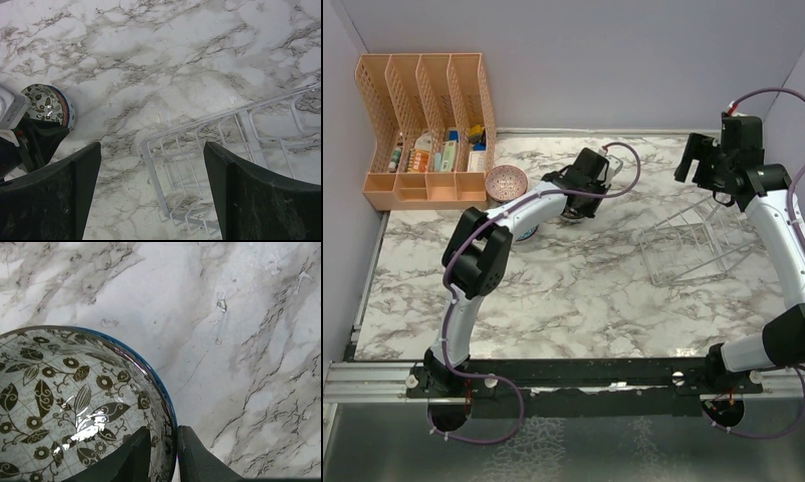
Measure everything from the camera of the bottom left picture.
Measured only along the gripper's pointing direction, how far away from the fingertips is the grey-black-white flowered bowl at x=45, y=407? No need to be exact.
approximately 3cm
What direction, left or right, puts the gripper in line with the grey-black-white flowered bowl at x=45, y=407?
left
